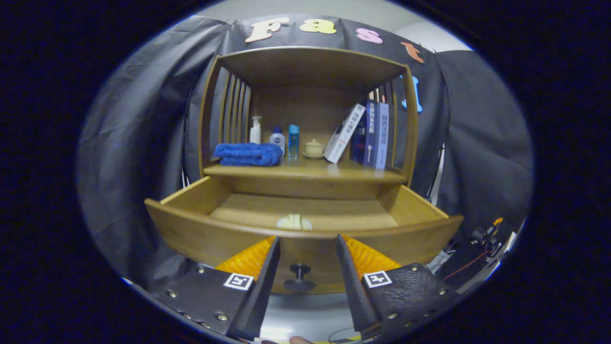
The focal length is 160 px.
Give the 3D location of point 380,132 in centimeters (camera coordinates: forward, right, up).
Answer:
(45.1, 23.2, 17.2)

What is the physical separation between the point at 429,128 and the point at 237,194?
1092 millimetres

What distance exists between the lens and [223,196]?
0.418 m

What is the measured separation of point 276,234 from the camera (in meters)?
0.146

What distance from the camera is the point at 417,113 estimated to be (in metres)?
0.299

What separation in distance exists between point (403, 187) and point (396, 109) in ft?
0.915

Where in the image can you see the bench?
[305,171]

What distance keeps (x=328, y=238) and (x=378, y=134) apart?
445mm

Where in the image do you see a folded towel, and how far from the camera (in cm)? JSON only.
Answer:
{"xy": [248, 154], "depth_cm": 37.3}

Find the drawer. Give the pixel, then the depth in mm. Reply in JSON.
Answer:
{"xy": [191, 234], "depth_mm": 158}

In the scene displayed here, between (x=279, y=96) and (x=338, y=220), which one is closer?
(x=338, y=220)

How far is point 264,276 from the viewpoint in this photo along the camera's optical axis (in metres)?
0.074

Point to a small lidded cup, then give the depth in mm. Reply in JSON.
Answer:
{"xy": [313, 148], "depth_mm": 570}

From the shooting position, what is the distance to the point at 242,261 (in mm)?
89

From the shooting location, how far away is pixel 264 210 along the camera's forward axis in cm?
40.2

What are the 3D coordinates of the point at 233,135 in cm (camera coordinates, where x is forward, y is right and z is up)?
(48.8, -26.6, 17.1)

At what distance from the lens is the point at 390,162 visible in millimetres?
448

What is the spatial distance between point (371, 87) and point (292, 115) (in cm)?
37.2

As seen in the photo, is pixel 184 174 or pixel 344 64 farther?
pixel 184 174

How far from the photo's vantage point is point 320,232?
0.148 metres

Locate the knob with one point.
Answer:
(299, 277)

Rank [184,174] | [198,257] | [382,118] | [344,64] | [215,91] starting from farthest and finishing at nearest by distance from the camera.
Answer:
[184,174], [215,91], [382,118], [344,64], [198,257]
